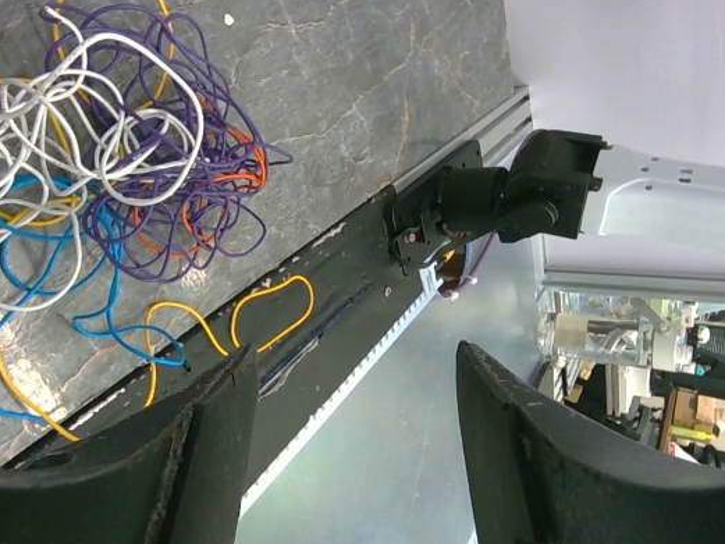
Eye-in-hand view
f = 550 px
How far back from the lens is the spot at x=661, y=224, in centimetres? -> 41.9 cm.
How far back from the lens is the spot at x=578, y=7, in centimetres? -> 66.4 cm.
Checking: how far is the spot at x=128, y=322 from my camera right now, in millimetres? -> 278 mm.
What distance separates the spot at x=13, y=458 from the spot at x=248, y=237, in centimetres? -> 17.0 cm.
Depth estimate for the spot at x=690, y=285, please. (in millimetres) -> 746 mm.
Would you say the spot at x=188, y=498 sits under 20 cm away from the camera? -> Yes.
